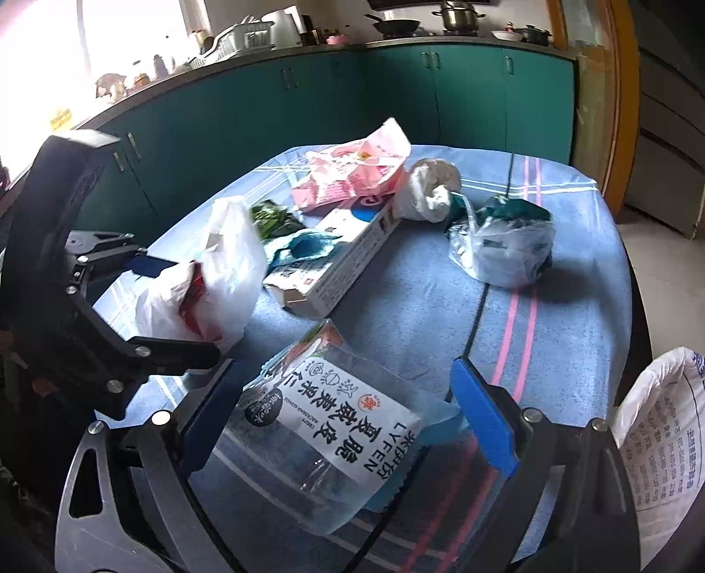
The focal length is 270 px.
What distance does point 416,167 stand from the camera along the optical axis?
195 mm

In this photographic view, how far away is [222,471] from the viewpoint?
0.109 m

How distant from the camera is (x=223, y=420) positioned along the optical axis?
8.3 cm

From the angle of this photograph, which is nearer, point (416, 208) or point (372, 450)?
point (372, 450)

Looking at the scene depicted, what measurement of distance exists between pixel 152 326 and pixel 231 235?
0.071 m

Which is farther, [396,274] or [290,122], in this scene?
[290,122]

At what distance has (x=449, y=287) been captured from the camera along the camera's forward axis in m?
0.169

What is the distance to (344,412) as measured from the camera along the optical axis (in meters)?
0.090

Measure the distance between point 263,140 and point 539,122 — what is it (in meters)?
1.459

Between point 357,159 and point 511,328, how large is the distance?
19.2cm

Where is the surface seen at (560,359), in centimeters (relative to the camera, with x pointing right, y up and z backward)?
(11.9, -4.1, -11.4)

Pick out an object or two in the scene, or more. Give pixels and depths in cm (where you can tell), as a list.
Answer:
- clear snack bag (334,423)
- table (550,318): 13.4 cm

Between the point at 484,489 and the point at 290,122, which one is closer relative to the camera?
the point at 484,489

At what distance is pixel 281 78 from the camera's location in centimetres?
84.9

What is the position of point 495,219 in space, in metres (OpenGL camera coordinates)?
(0.079, 0.036, -0.128)

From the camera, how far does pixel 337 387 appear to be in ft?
0.315

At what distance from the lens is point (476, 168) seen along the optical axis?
11.27 inches

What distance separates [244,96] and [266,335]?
97.7 centimetres
